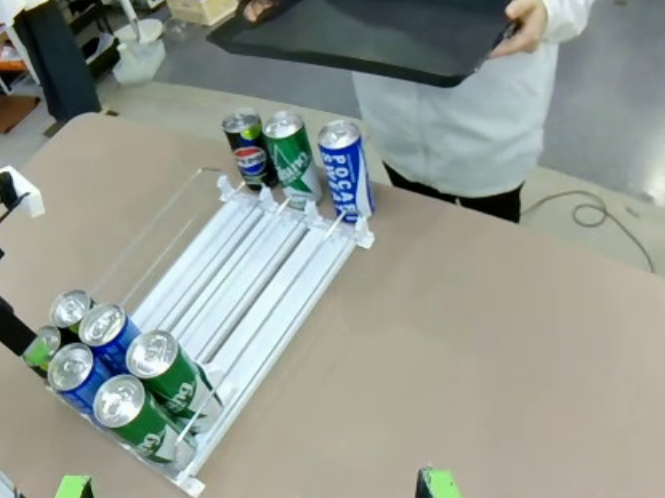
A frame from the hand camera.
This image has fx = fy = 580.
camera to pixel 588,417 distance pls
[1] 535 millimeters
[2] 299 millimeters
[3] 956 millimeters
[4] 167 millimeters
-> [1]
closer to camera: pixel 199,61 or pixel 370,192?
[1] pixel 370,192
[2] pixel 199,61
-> [1]
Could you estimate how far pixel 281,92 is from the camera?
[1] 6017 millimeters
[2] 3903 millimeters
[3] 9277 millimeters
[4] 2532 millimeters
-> [4]
